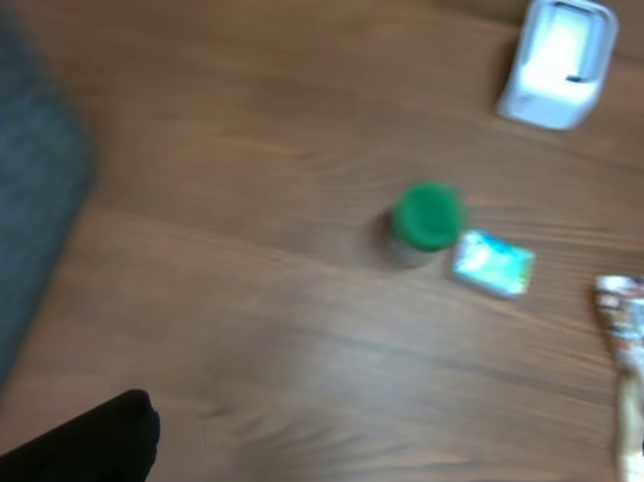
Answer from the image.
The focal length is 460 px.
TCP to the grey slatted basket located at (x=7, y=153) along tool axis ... 0.244 meters
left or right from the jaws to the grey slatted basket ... left
